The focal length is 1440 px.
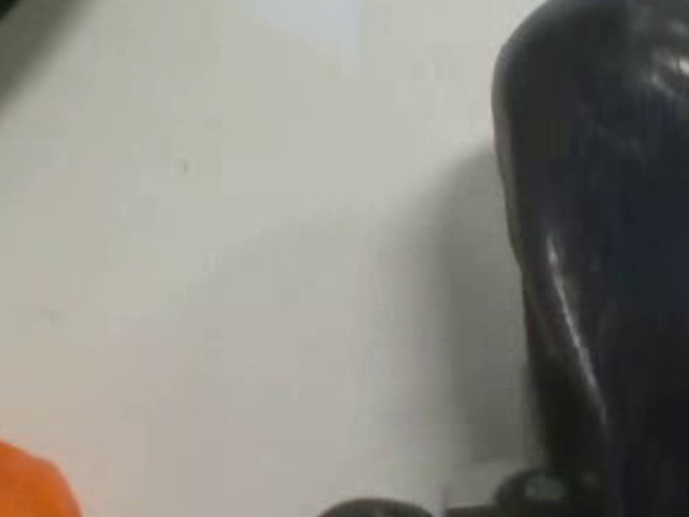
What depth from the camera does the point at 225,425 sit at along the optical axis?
234mm

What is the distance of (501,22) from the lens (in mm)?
242

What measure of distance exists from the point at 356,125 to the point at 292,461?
0.056 meters

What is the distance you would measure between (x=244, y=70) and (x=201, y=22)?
1.1 centimetres

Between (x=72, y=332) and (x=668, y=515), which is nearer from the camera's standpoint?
(x=668, y=515)

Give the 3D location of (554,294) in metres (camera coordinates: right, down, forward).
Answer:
(0.024, 0.004, 0.162)

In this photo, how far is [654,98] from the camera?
0.162m

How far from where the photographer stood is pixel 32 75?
0.246 m

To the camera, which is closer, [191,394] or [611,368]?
[611,368]

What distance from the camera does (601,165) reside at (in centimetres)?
16.2

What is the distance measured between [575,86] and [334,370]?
0.085 m

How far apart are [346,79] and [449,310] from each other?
4.3cm

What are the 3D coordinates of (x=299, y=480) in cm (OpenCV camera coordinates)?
(-0.7, 3.5, 23.2)

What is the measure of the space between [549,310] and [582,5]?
0.121 ft

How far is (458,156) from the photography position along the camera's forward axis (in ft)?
0.786

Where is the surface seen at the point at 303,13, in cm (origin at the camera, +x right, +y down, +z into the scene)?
(-0.7, -4.2, 24.5)

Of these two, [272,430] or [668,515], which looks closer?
[668,515]

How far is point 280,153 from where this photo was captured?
9.50 inches

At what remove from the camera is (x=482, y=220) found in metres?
0.237

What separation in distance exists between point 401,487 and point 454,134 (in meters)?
0.059

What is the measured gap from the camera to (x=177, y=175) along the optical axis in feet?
0.793
